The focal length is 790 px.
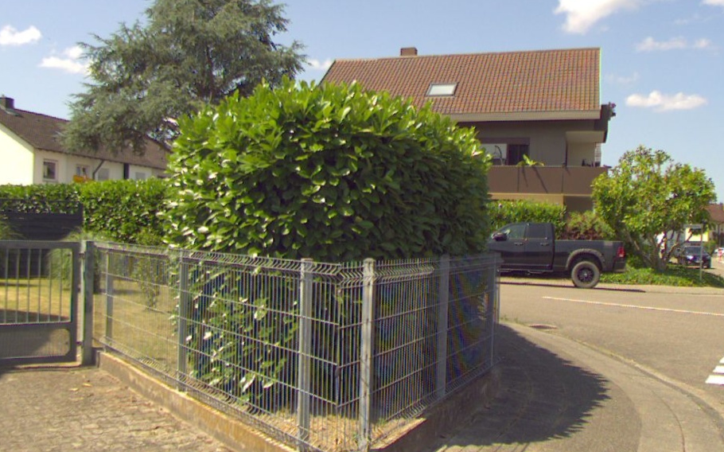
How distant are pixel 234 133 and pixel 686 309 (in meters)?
13.8

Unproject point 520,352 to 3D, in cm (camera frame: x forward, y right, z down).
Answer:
(995, 195, 151)

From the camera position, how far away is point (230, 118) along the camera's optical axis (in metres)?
5.53

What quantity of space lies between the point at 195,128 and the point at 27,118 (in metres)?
52.8

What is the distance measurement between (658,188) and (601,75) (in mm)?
9284

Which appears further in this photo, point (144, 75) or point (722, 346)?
point (144, 75)

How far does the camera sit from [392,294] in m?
5.75

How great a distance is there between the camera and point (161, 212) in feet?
21.7

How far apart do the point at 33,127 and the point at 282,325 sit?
52786mm

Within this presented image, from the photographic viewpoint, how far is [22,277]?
58.7 ft

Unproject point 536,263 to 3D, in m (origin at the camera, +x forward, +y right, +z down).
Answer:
(25.91, 5.57, 1.15)

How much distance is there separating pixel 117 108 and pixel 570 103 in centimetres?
1944

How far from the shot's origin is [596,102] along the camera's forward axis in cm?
3510

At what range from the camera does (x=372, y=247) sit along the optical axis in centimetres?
565

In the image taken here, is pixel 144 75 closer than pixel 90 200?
No

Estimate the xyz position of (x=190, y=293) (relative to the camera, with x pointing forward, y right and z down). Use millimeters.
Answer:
(5878, -1298, 486)

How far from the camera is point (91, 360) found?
772 centimetres

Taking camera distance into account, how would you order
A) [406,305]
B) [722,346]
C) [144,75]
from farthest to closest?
[144,75] → [722,346] → [406,305]

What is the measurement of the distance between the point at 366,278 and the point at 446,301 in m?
0.87

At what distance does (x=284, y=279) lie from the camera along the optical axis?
15.9 feet

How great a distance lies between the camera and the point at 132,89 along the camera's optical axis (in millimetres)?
32924

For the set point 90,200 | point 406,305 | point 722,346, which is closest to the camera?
point 406,305

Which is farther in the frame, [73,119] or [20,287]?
[73,119]
